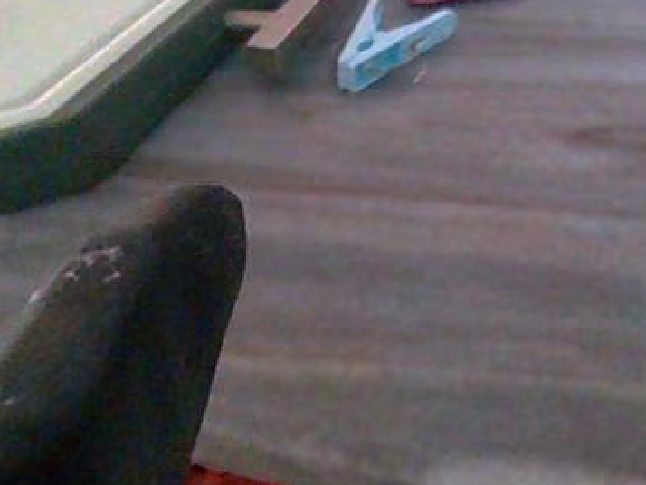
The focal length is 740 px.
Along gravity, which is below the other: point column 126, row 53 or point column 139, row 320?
point column 126, row 53
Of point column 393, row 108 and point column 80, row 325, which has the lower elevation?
point column 393, row 108
